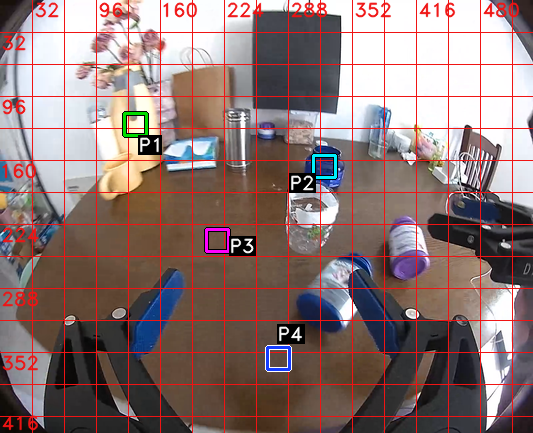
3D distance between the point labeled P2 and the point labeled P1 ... 47.4 cm.
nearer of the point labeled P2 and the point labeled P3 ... The point labeled P3.
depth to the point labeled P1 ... 41.5 cm.
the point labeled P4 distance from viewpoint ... 18.4 cm.
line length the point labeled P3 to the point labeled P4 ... 20.2 cm.
